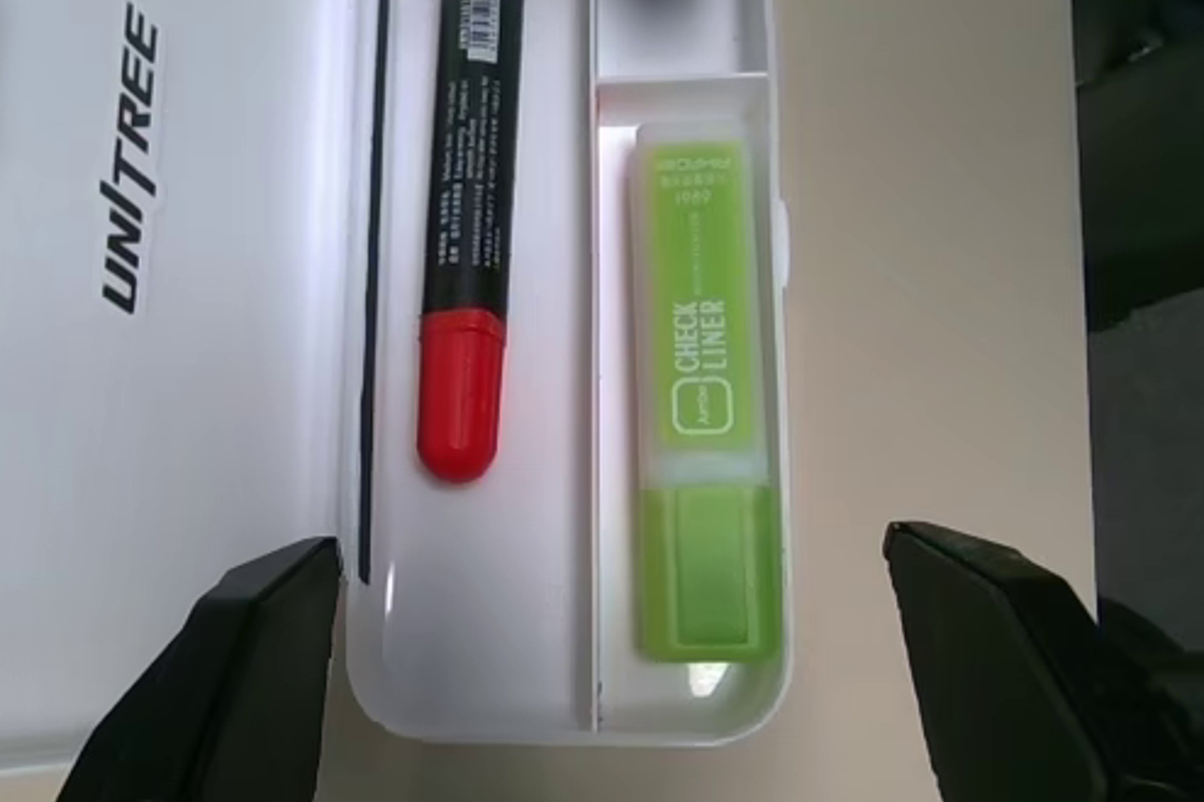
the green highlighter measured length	0.109 m
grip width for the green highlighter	0.024 m
